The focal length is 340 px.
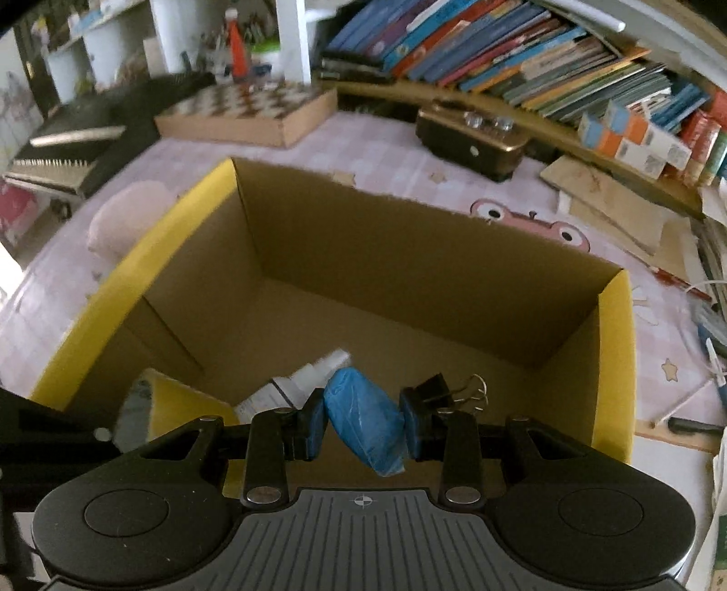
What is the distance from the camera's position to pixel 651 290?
274 mm

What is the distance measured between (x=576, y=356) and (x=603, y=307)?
32 millimetres

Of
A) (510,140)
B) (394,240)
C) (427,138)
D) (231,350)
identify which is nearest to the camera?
(394,240)

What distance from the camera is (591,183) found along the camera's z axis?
1.187ft

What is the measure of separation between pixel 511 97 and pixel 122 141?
0.65m

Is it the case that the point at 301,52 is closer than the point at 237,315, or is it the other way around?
the point at 237,315

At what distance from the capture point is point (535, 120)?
1.327 feet

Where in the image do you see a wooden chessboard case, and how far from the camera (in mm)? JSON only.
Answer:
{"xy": [248, 114], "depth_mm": 380}

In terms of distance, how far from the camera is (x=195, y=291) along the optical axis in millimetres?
196

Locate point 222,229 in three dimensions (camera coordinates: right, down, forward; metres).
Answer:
(-0.092, -0.055, 0.200)

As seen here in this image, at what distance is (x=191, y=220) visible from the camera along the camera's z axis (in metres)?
0.17

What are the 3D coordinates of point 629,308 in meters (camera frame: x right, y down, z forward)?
(0.120, -0.003, 0.119)

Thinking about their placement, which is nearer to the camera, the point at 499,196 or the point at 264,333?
the point at 264,333

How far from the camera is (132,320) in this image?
5.92 inches

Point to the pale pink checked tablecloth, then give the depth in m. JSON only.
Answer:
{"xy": [377, 146], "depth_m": 0.402}

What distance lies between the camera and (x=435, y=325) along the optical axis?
0.23 meters

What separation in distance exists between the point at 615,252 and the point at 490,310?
24.4 cm

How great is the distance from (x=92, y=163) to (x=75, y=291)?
335mm

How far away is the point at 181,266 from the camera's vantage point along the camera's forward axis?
0.17 m
